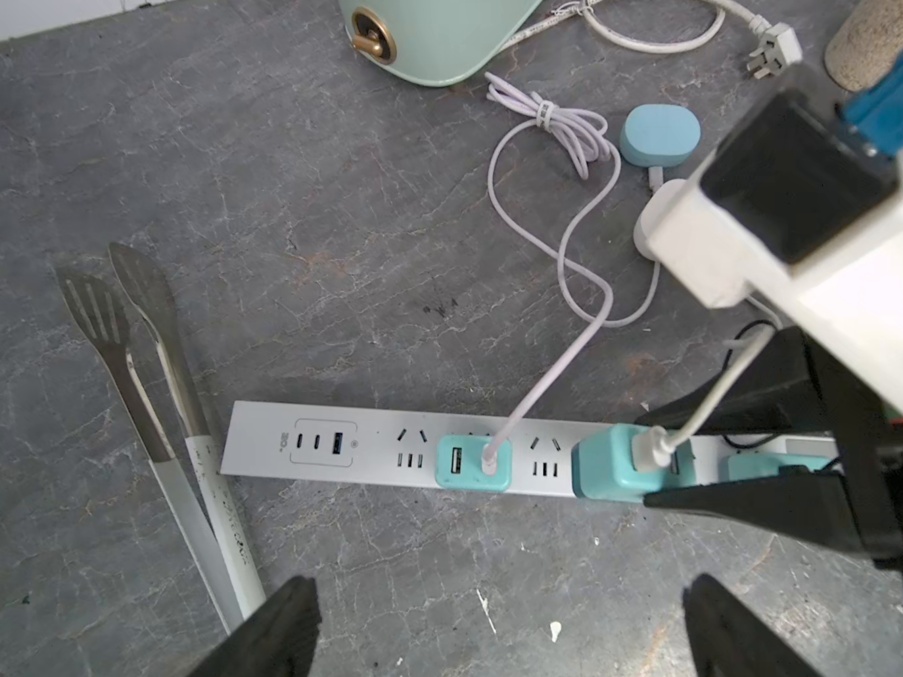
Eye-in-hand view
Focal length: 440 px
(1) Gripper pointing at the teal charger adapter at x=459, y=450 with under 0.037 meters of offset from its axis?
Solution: No.
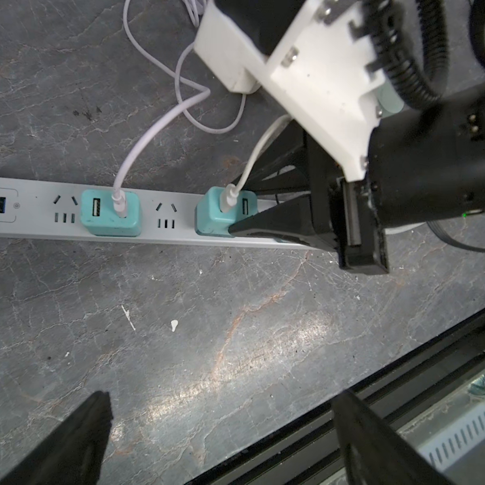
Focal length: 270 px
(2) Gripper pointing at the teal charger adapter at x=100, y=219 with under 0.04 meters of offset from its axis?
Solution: No.
